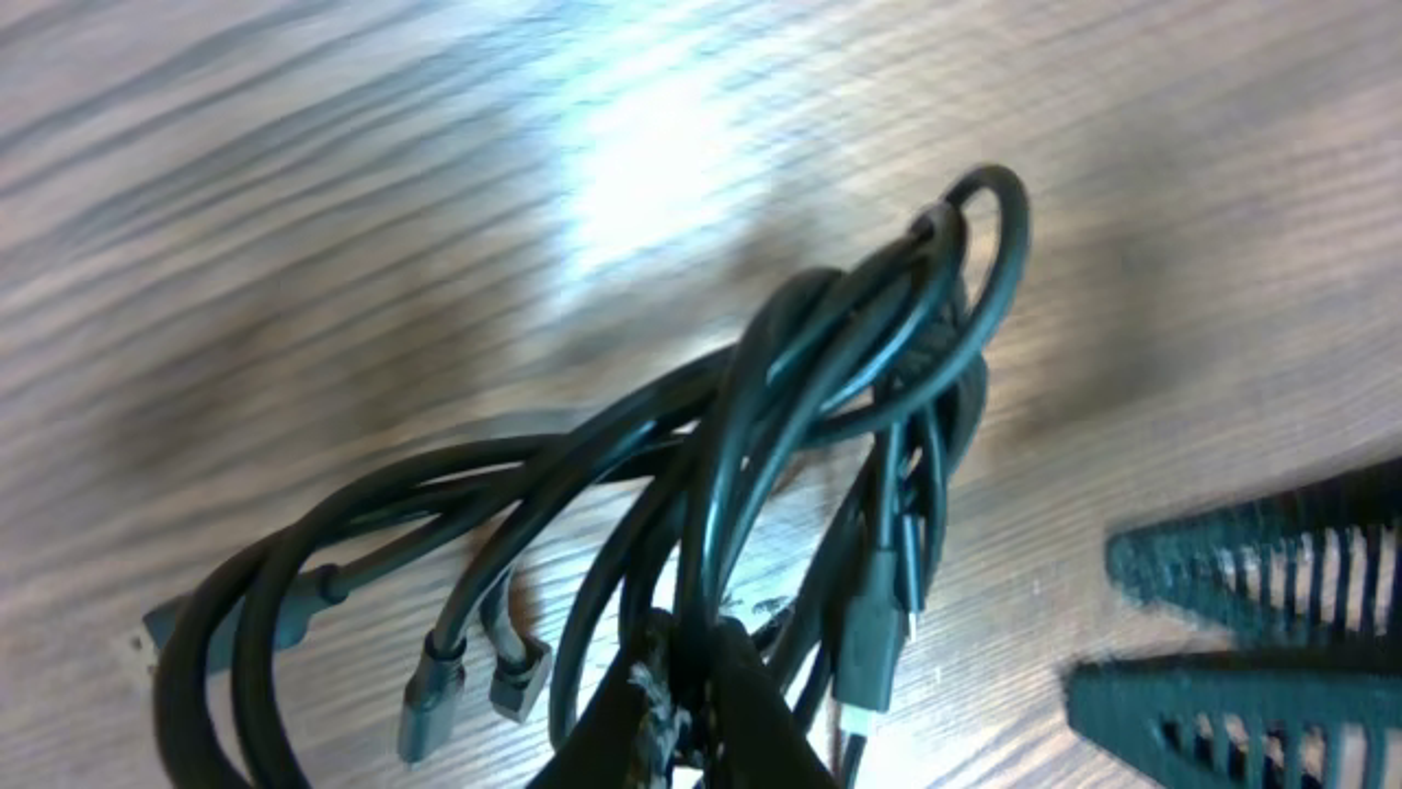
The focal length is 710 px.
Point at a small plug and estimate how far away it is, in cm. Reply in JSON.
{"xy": [518, 678], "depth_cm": 17.9}
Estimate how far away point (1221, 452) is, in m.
0.236
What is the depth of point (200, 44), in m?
0.137
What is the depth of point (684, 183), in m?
0.168
